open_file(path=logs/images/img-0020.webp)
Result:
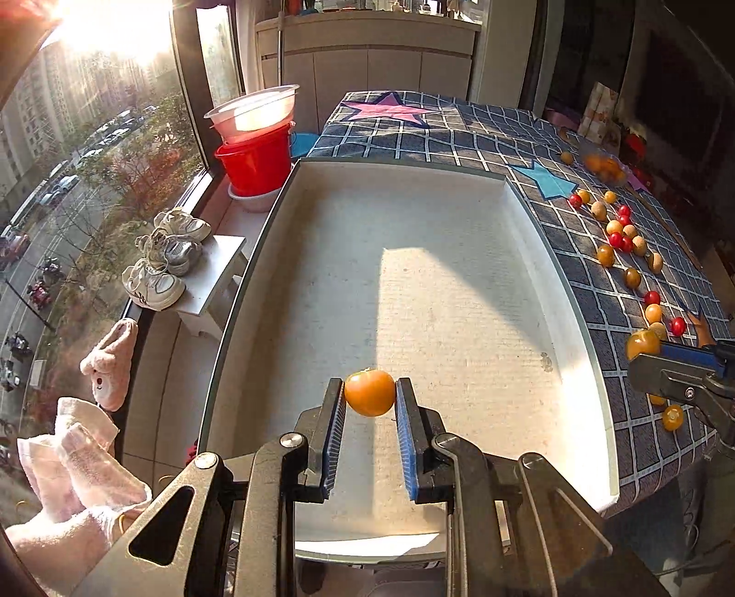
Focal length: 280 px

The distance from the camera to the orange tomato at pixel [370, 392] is 11.2 cm.
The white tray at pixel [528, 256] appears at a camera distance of 20.9 cm.
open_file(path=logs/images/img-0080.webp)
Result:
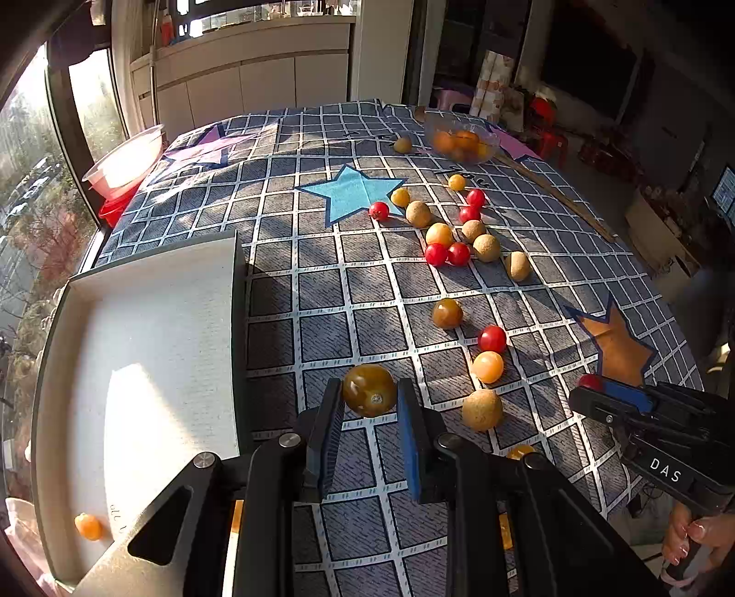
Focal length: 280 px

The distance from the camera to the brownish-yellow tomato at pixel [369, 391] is 11.0 cm.
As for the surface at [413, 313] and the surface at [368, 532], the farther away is the surface at [413, 313].
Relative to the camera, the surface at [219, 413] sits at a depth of 15.4 cm.
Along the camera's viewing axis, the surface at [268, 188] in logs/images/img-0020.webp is 105.3 cm out.
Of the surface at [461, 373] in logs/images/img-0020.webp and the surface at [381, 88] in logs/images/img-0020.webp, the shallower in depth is the surface at [461, 373] in logs/images/img-0020.webp.
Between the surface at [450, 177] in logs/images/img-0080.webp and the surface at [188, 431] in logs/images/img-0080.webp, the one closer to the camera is the surface at [188, 431] in logs/images/img-0080.webp.
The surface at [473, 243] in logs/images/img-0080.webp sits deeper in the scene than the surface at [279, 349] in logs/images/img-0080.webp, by 7.0 cm.
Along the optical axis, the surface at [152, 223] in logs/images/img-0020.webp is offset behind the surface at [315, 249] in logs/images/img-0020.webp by 54.3 cm.
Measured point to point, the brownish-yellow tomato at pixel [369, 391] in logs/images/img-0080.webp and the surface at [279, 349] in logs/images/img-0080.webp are 10.0 cm apart.
